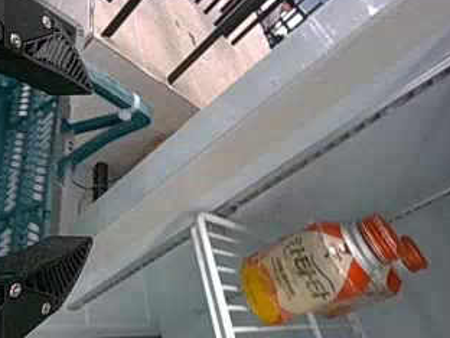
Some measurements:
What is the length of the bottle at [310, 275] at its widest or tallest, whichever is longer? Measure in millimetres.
129
